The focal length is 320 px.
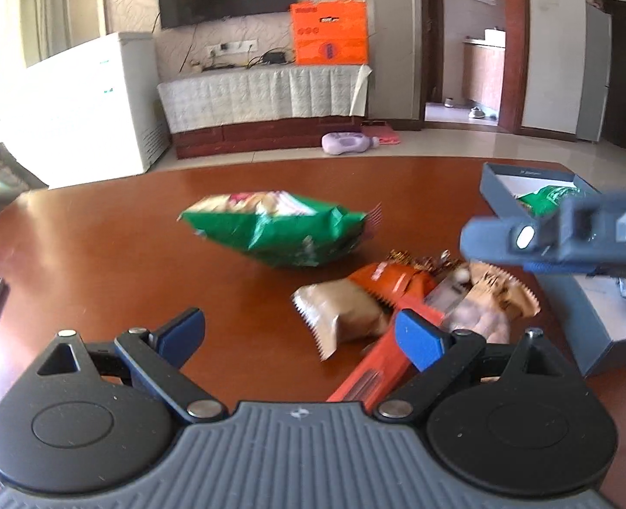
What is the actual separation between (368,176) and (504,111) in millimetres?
2712

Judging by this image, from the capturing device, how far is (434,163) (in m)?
0.478

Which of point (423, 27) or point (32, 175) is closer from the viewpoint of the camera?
point (32, 175)

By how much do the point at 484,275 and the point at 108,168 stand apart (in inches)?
80.43

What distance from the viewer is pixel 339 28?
1.426 m

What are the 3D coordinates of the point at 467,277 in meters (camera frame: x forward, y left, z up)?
(0.251, -0.132, -0.021)

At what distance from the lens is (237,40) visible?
5.850ft

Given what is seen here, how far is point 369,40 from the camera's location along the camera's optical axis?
1.790 metres

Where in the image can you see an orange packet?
[393, 281]

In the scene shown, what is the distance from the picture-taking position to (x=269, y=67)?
1.626 metres

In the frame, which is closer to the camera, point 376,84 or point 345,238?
point 345,238

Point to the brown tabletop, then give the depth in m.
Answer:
(107,247), 0.322 m

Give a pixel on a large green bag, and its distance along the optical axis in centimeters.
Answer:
(275, 229), 22.0 centimeters

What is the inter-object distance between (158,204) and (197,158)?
164.5cm

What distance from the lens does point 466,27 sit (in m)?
2.634

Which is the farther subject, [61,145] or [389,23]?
[389,23]

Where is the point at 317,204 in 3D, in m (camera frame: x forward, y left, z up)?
(0.219, -0.003, 0.035)

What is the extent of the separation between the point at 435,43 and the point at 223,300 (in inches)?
147.66

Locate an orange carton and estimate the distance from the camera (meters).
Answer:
(329,32), 1.451 meters

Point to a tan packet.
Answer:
(340, 316)

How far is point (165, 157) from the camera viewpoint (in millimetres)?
1945

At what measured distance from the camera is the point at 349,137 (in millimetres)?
1746
